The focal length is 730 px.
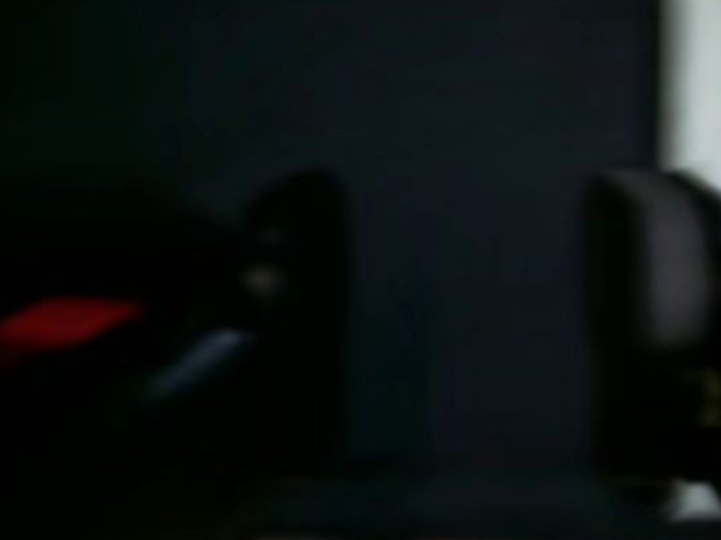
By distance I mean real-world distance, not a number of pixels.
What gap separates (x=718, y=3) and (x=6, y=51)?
170mm

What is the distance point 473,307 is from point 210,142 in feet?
0.245

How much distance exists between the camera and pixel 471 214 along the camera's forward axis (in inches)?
7.00

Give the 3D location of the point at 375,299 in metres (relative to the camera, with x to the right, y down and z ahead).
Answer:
(0.004, 0.007, 0.182)

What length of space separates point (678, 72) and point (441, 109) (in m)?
0.059

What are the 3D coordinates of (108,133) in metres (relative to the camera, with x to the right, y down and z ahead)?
(-0.058, -0.032, 0.185)

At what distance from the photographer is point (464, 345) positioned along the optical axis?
0.594 feet

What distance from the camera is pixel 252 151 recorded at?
18.2 cm

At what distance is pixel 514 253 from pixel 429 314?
0.085 feet

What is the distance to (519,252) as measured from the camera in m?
0.177

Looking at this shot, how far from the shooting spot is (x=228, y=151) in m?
0.182

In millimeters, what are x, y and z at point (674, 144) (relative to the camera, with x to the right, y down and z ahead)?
(77, -31, 170)

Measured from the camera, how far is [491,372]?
0.594ft

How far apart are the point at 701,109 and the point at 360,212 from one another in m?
0.088

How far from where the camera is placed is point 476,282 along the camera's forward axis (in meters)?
0.179

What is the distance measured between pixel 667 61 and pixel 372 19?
72 mm

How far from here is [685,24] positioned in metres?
0.167

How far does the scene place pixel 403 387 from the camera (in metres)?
0.184
